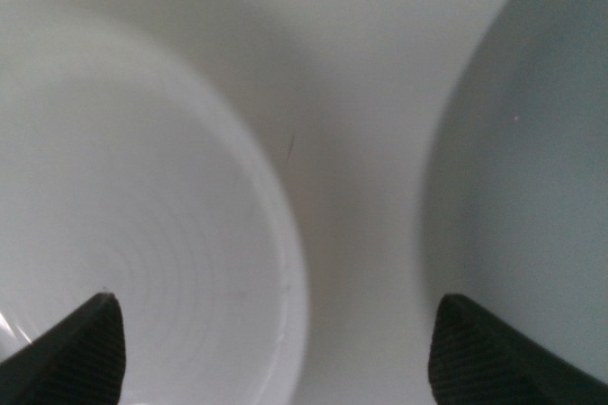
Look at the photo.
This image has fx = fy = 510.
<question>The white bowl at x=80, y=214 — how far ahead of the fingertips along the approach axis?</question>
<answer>approximately 0.082 metres</answer>
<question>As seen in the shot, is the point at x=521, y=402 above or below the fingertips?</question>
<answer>below</answer>
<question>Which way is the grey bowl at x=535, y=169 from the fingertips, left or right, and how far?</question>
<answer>right by 0.081 metres</answer>
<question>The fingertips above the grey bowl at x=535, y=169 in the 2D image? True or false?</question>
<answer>false</answer>
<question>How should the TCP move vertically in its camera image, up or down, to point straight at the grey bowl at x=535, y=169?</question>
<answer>up</answer>
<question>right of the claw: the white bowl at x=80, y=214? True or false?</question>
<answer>false</answer>
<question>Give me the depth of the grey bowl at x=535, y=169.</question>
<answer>approximately 0.154 metres</answer>
